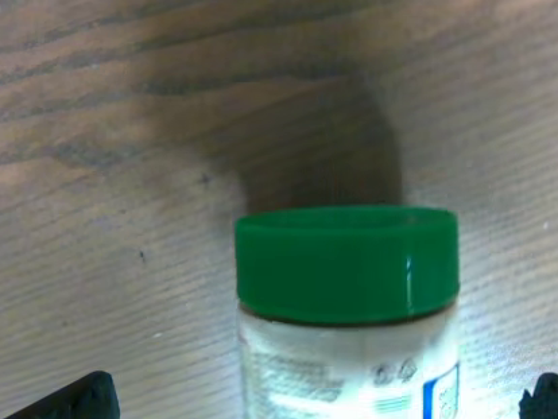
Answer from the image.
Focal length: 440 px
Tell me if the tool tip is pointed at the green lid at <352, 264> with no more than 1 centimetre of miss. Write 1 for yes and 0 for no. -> 0
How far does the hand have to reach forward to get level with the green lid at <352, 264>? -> Still 0.02 metres.
